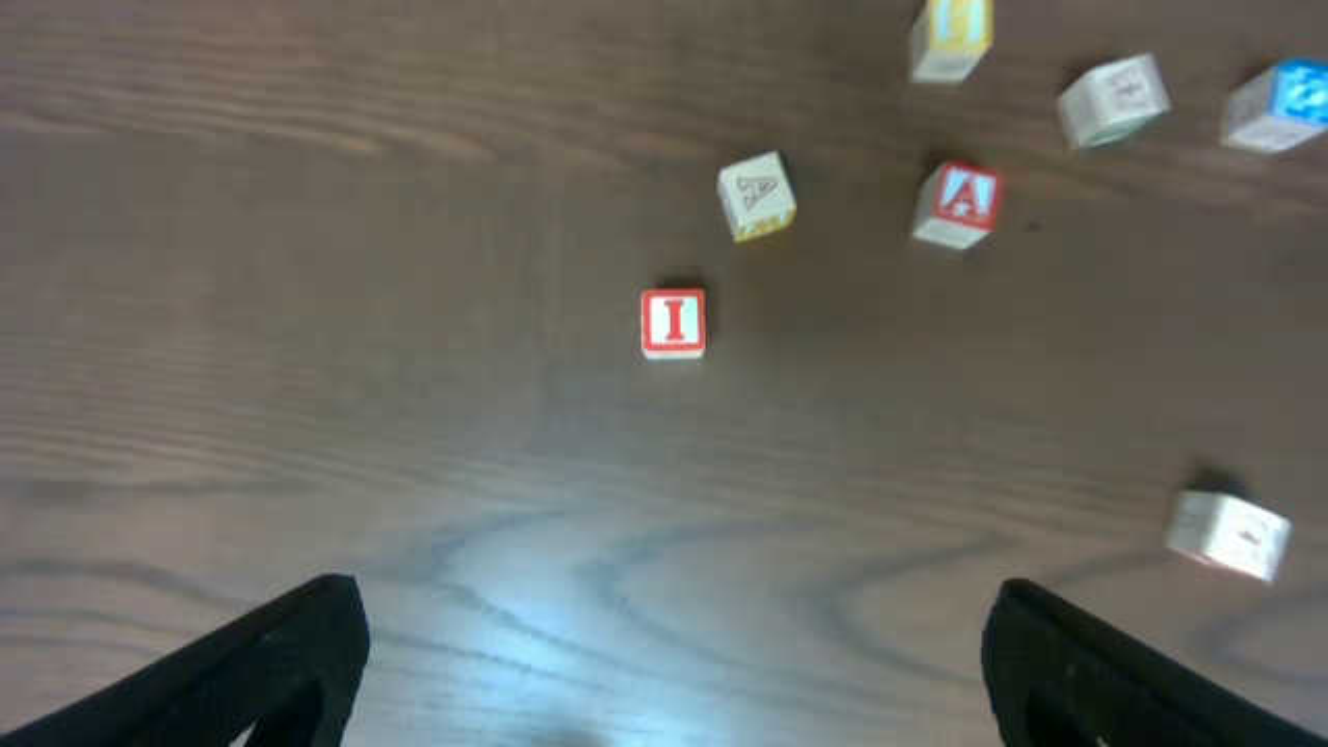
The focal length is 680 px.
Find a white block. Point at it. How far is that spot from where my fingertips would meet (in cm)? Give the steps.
Where the fingertips would meet: at (662, 613), depth: about 9.5 cm
White block: at (1229, 532), depth: about 30.7 cm
Ahead = object depth - fingertip depth = 30.7 - 9.5 = 21.2 cm
Right of the fingertips: about 25.9 cm
Down from the fingertips: about 3.9 cm
Straight-line distance = sqrt(ahead^2 + right^2 + down^2) = sqrt(21.2^2 + 25.9^2 + 3.9^2) = 33.7 cm
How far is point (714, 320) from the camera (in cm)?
35.3
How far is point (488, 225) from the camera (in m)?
0.361
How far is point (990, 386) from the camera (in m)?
0.345
